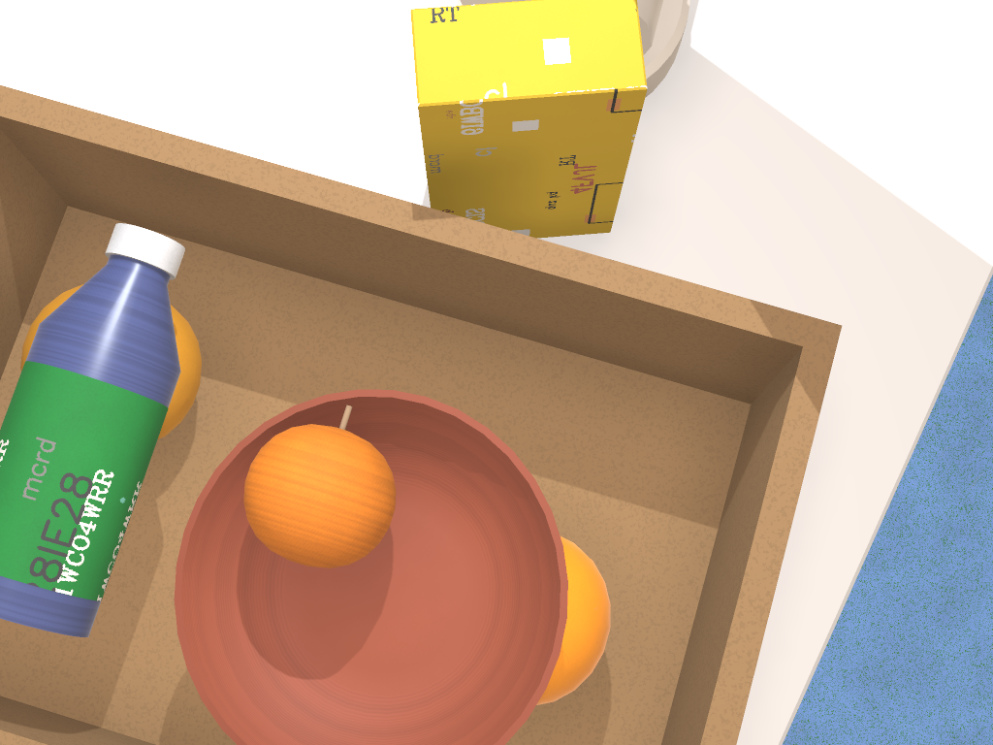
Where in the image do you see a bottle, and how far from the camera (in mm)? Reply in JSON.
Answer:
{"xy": [85, 434], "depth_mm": 543}

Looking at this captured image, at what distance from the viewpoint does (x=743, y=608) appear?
0.544 meters

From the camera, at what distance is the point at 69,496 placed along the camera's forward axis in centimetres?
54.0

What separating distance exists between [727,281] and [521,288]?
13.9 centimetres

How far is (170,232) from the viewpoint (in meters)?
0.693

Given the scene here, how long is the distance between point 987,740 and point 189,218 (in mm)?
1091

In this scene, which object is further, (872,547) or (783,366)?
(872,547)

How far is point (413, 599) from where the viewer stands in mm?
582

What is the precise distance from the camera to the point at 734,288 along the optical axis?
0.698m

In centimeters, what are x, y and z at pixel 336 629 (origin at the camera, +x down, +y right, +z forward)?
(10.7, -6.7, 58.6)

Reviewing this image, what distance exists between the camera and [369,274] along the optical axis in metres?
0.658

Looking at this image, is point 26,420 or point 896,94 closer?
point 26,420

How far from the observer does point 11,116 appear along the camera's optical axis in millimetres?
589

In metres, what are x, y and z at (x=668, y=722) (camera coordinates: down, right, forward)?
(0.160, 0.079, 0.643)

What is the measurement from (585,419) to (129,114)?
11.04 inches

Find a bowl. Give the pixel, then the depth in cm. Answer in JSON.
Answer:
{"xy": [390, 616], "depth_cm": 58.2}

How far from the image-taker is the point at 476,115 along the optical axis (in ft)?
1.795

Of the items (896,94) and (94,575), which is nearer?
(94,575)

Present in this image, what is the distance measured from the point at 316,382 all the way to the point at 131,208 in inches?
4.78
